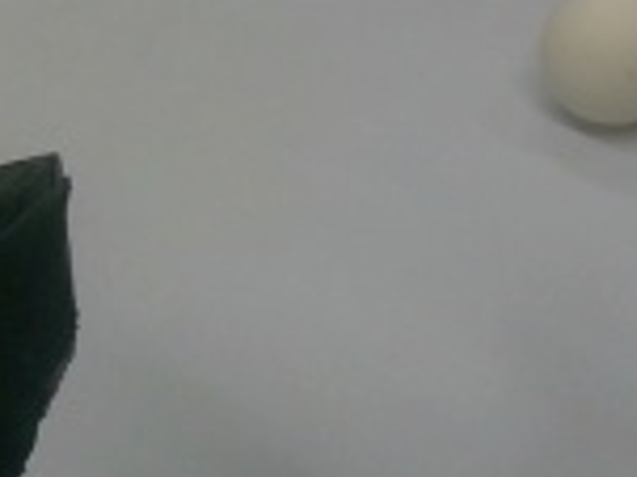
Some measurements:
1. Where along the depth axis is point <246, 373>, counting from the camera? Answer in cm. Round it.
20
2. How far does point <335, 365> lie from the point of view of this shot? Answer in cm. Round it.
20
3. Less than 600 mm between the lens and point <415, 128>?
Yes
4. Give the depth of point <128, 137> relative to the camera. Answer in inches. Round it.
10
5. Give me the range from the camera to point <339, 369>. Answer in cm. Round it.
20
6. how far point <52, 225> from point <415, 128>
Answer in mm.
182
